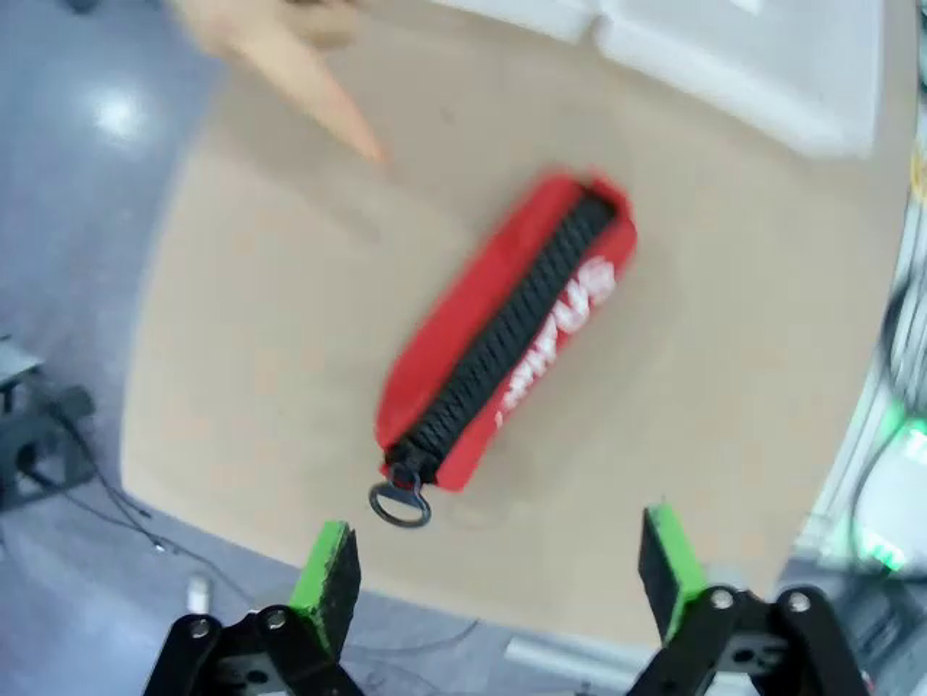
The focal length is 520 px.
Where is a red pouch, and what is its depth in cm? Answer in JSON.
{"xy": [509, 335], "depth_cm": 26.5}
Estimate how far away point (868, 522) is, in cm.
49.8
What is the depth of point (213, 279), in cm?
36.3
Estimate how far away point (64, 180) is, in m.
1.226
